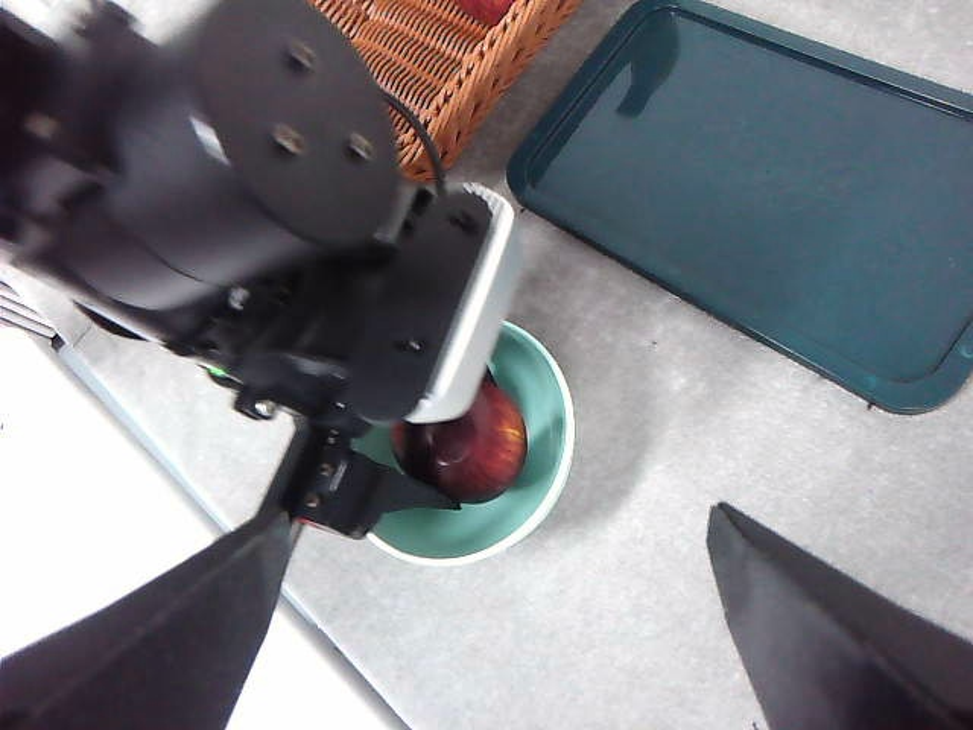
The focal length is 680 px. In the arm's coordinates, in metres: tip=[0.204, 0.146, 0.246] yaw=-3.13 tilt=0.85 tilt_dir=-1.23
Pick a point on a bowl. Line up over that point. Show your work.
Bowl: pixel (535, 388)
Spot straight below the gripper: (662, 618)
Error right in the image ≈ -0.046 m
Error up in the image ≈ 0.103 m
Image right, in the arm's axes = (cos(yaw), sin(yaw)) = (cos(-3.13), sin(-3.13)) = (-1.000, -0.012)
Image up, in the arm's axes = (-sin(yaw), cos(yaw)) = (0.012, -1.000)
Move = error right × image right + error up × image up = -0.046 × (-1.000, -0.012) + 0.103 × (0.012, -1.000) = (0.047, -0.102) m
Target = tip + move = (0.204, 0.146) + (0.047, -0.102) = (0.251, 0.044) m
Distance to move = √(0.047² + (-0.102)²) = 0.112 m
Lined up to begin with (within 0.02 m)? 0.112 ≥ 0.02, so no
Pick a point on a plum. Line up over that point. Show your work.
Plum: pixel (464, 444)
Spot straight below the gripper: (662, 618)
Error right in the image ≈ -0.072 m
Error up in the image ≈ 0.069 m
Image right, in the arm's axes = (cos(yaw), sin(yaw)) = (cos(-3.13), sin(-3.13)) = (-1.000, -0.012)
Image up, in the arm's axes = (-sin(yaw), cos(yaw)) = (0.012, -1.000)
Move = error right × image right + error up × image up = -0.072 × (-1.000, -0.012) + 0.069 × (0.012, -1.000) = (0.073, -0.068) m
Target = tip + move = (0.204, 0.146) + (0.073, -0.068) = (0.277, 0.078) m
Distance to move = √(0.073² + (-0.068)²) = 0.100 m
Lined up to begin with (within 0.02 m)? 0.100 ≥ 0.02, so no
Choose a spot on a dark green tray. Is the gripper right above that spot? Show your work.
Dark green tray: pixel (760, 199)
Spot straight below the gripper: (662, 618)
Error right in the image ≈ 0.071 m
Error up in the image ≈ 0.206 m
Image right, in the arm's axes = (cos(yaw), sin(yaw)) = (cos(-3.13), sin(-3.13)) = (-1.000, -0.012)
Image up, in the arm's axes = (-sin(yaw), cos(yaw)) = (0.012, -1.000)
Move = error right × image right + error up × image up = 0.071 × (-1.000, -0.012) + 0.206 × (0.012, -1.000) = (-0.069, -0.207) m
Target = tip + move = (0.204, 0.146) + (-0.069, -0.207) = (0.135, -0.061) m
Distance to move = √((-0.069)² + (-0.207)²) = 0.218 m
Lined up (within 0.02 m)? 0.218 ≥ 0.02, so no
